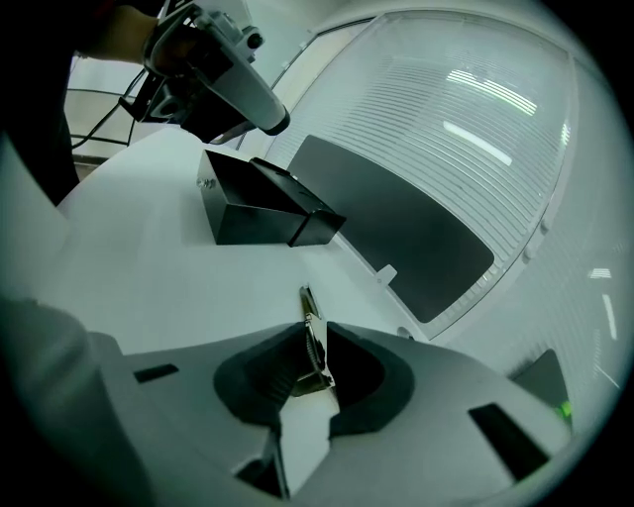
Prompt: Which lies at a shorter distance from the camera: the point at (x=359, y=219) or the point at (x=344, y=221)?
Response: The point at (x=344, y=221) sits closer.

Prompt: Depth of the point at (x=388, y=222) from the viewer, in centimeters?
Response: 37.5 cm from the camera.

Prompt: Measured from the camera, is the point at (x=284, y=274) farther than the point at (x=301, y=199)? Return a boolean.
Response: False

Prompt: Tell me if the point at (x=372, y=320) is beyond 20 cm from the camera. Return a boolean.
Response: True

Prompt: How far does the camera sit from the point at (x=327, y=161), in centimeters?
Response: It's 51.6 cm away.

Prompt: What distance is there between the point at (x=344, y=221) and the point at (x=301, y=199), in centimeters?
Response: 11.7 cm

Prompt: Between the point at (x=327, y=161) and the point at (x=284, y=274), how far is it, in centimeters?
Response: Best guess: 49.3 cm.

